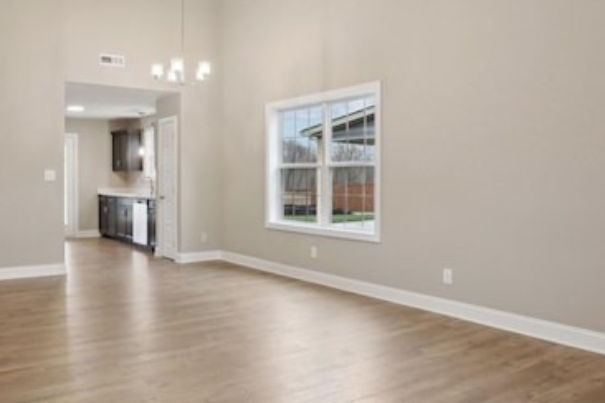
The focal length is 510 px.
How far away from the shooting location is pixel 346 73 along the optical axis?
5.61 metres

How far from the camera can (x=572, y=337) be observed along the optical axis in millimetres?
3976

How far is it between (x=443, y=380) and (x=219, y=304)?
2327 millimetres

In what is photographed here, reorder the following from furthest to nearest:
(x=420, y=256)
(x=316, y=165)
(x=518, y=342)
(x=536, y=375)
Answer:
(x=316, y=165) → (x=420, y=256) → (x=518, y=342) → (x=536, y=375)

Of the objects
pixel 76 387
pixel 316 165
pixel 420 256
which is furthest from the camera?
pixel 316 165

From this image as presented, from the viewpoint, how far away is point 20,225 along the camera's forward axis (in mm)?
5787

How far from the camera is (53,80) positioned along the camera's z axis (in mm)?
5971

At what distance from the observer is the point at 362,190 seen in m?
5.64

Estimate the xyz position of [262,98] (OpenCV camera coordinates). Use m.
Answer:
(-0.56, -1.38, 6.76)

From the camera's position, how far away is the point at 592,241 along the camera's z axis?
3888 millimetres

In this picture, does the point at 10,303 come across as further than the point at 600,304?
Yes

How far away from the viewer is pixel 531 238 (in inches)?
165

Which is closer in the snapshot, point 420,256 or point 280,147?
point 420,256

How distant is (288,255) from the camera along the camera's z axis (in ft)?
21.2

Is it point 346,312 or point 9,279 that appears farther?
point 9,279

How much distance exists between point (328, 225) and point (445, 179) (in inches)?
67.1

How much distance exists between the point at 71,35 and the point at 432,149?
180 inches

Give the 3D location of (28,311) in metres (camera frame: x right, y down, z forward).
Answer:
(-2.46, 0.99, 4.33)

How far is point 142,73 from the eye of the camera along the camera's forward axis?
265 inches

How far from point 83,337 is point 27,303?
1.36m

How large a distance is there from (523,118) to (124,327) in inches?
139

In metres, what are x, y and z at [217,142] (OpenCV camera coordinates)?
(-1.28, -0.87, 7.47)

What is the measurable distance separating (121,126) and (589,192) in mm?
8794
